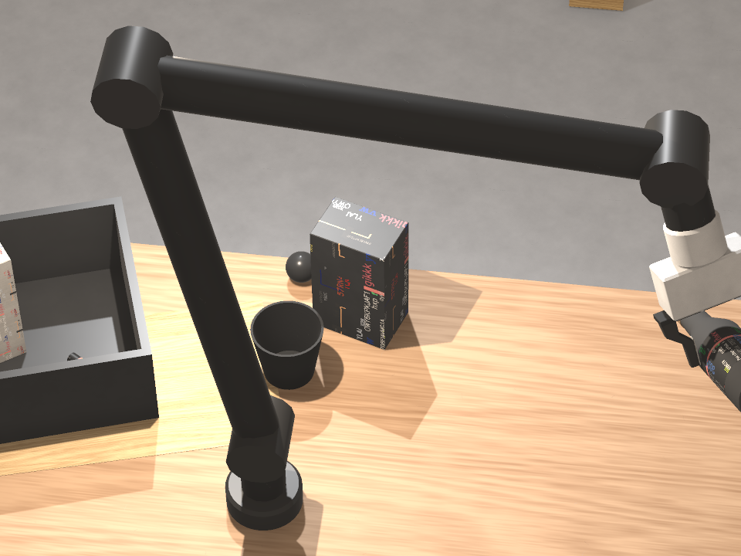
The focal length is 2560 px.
From the camera, how far is the bottle seen at column 718, row 351?

about 2.67 metres

Tell me the distance from the viewpoint to pixel column 322, row 278.

about 3.12 metres

How far away does the box seen at column 360, row 272 sit from the point where this was shot?

about 3.07 metres

